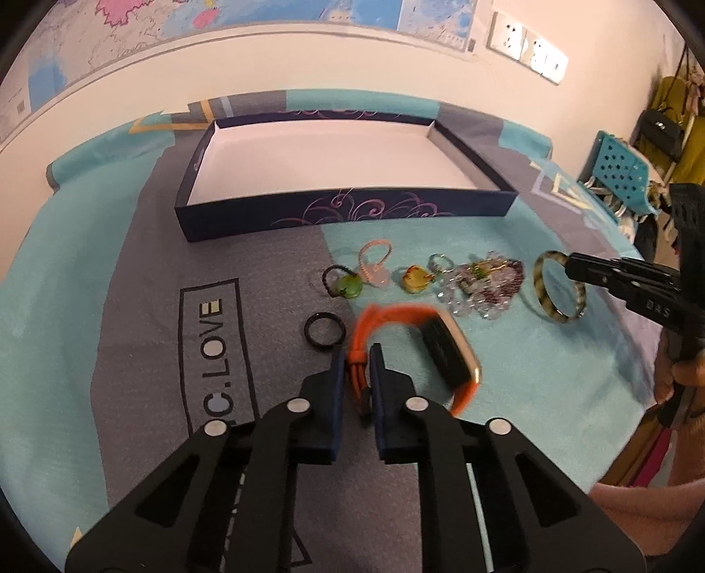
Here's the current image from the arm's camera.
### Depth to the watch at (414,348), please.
~14.4 cm

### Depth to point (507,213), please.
~25.0 cm

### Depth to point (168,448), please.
~8.9 cm

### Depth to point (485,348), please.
~14.9 cm

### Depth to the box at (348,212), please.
~19.3 cm

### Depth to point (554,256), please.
~17.6 cm

